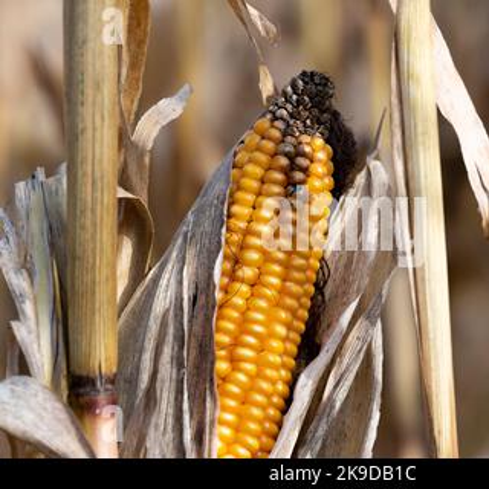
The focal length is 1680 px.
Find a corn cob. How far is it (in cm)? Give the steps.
Location: (271, 271)
Edge pixels: (237, 457), (304, 72)
Apparent size = sqrt((304 - 237)**2 + (457 - 72)**2) = 391 px
Real size ~ 16.0 cm
Distance = focal length * real size / apparent size = 1680 * 16.0 / 391 = 68.7 cm
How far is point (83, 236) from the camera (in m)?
0.63
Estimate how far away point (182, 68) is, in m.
0.83
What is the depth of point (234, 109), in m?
0.84
